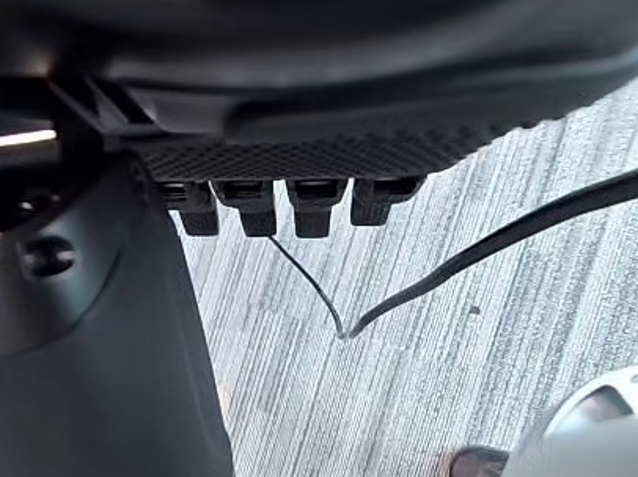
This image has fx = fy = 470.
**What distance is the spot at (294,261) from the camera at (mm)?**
Roughly 644 millimeters

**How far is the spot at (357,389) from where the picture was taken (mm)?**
Roughly 580 millimeters

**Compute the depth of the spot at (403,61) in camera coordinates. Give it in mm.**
Roughly 44 millimeters

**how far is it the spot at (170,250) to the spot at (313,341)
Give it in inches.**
Roughly 22.3 inches

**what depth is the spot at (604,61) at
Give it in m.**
Roughly 0.049 meters

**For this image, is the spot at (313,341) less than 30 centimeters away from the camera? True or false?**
False

